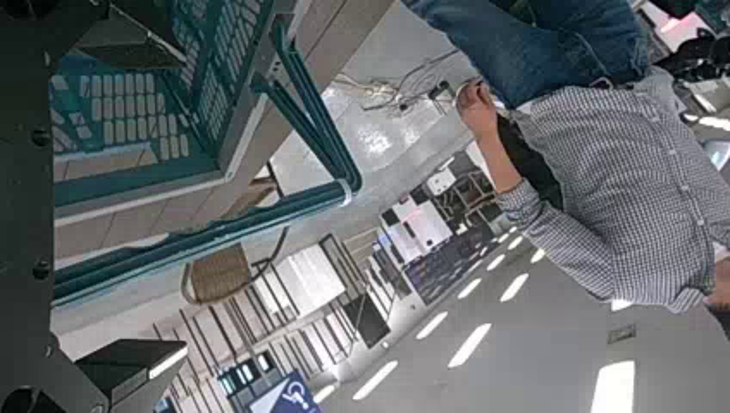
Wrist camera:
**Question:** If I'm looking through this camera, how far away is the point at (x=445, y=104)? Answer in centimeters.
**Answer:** 315.5

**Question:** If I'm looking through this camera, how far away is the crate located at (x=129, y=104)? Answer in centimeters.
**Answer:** 35.7

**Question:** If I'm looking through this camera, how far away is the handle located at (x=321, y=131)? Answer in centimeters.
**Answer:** 24.4

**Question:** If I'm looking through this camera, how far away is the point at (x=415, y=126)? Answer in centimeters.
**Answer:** 357.2

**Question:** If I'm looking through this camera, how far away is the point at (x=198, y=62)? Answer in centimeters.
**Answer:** 33.9

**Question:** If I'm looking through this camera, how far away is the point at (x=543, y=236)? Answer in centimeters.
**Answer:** 93.1

